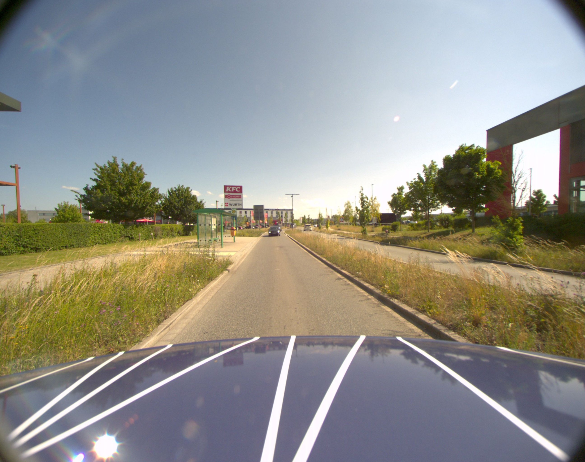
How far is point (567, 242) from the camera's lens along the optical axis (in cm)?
1194

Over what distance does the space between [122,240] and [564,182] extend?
36388 millimetres

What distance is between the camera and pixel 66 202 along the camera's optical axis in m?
30.4

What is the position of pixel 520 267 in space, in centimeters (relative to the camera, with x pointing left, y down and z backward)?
(-887, 133, -802)

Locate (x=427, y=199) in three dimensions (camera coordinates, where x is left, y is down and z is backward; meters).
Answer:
(-15.58, -3.96, -23.90)

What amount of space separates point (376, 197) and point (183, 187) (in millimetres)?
31320

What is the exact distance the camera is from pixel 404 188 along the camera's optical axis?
28506 millimetres

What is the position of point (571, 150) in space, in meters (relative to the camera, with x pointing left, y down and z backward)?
(-23.08, -6.92, -17.09)

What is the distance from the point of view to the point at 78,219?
30497mm

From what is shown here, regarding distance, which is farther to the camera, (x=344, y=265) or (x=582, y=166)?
(x=582, y=166)

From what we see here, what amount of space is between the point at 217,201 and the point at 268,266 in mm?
31397

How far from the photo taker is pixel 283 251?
13.7m

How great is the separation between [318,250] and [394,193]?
75.4ft

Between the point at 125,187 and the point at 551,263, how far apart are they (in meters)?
24.3

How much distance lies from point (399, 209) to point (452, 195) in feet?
31.5

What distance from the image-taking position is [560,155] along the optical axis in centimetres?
1774

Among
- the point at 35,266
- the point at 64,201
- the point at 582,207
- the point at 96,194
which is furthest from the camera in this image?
the point at 64,201

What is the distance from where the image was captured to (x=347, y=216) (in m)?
50.0

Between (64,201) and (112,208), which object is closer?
(112,208)

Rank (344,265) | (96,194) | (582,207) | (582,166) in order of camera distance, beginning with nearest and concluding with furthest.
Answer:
(344,265) < (582,207) < (96,194) < (582,166)

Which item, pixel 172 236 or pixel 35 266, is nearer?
pixel 35 266

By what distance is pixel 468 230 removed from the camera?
20.4m

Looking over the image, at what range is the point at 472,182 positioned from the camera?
16.3 meters
